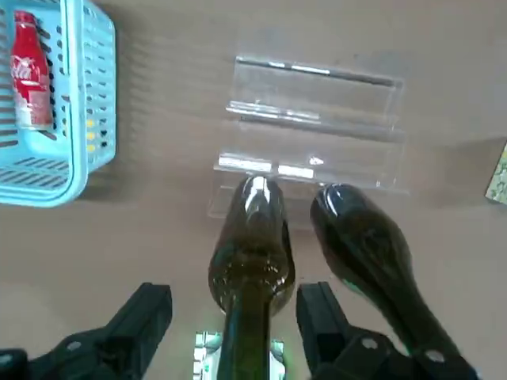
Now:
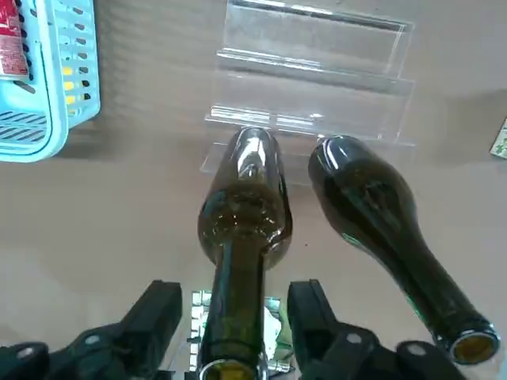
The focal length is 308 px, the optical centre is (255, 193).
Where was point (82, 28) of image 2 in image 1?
[104, 84]
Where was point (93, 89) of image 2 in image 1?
[110, 137]
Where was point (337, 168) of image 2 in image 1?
[336, 215]
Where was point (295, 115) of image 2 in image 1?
[298, 162]
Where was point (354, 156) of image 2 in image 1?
[352, 205]
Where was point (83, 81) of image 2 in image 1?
[102, 131]
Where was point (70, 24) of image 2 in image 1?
[95, 83]
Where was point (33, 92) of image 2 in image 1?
[55, 139]
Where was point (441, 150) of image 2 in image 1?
[437, 193]
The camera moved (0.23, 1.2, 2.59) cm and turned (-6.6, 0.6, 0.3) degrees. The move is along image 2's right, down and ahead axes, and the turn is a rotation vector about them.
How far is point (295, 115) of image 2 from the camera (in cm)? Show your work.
Same point in image 1: (298, 162)
Lens distortion: small
Corrected for the turn = (298, 162) rotated by (6.6, -0.6, -0.3) degrees = (295, 125)
Disparity in y = 125 - 115 = 10 px
Pixels from centre = 125 - 193 = -68 px
Depth = (focal length * move down - pixels from centre * move ahead) / disparity = (308 * 1.2 - (-68) * 2.59) / 10 = (369.6 - (-176.12)) / 10 = 545.72 / 10 = 54.6 cm
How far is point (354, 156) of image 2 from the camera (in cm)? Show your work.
Same point in image 1: (352, 205)
Lens distortion: small
Corrected for the turn = (352, 205) rotated by (6.6, -0.6, -0.3) degrees = (349, 169)
Disparity in y = 169 - 156 = 13 px
Pixels from centre = 169 - 193 = -24 px
Depth = (focal length * move down - pixels from centre * move ahead) / disparity = (308 * 1.2 - (-24) * 2.59) / 13 = (369.6 - (-62.16)) / 13 = 431.76 / 13 = 33.2 cm
